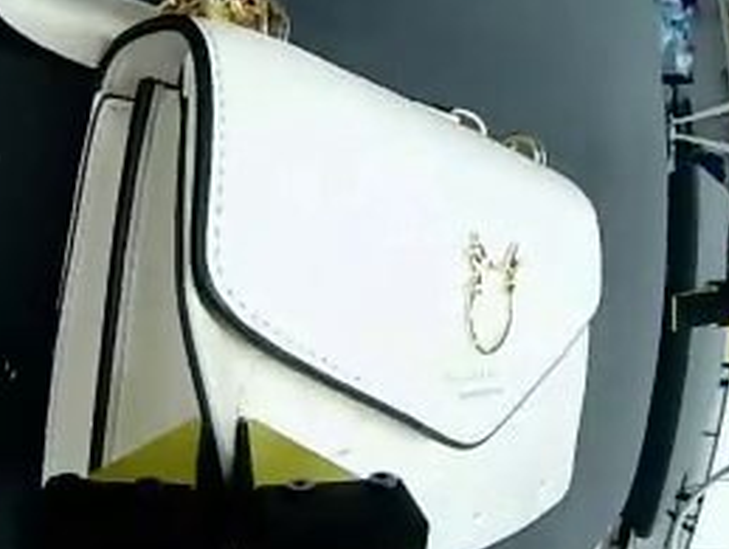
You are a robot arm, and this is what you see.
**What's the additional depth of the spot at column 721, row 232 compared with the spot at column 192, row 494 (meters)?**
1.230 m

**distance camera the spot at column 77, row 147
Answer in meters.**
0.123 m

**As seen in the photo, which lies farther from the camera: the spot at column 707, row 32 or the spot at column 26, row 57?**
the spot at column 707, row 32

